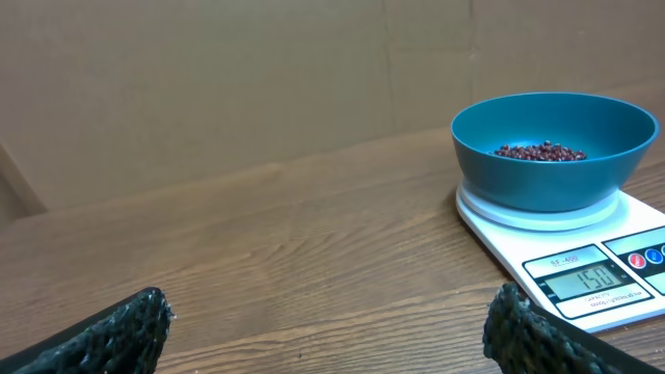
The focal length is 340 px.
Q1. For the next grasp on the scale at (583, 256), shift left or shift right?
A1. right

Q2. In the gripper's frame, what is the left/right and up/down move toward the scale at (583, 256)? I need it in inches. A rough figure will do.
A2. right by 8in, down by 4in

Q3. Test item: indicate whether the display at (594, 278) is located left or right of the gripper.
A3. right

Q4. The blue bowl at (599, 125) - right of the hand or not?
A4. yes

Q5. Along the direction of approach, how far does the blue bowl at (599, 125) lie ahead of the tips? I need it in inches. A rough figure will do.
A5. 11in

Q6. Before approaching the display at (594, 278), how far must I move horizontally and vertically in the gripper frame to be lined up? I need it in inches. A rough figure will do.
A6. right by 8in, down by 4in

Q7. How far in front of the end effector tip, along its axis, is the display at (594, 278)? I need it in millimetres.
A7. 132mm

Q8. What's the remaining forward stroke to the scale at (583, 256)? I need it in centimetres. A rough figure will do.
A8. 15cm

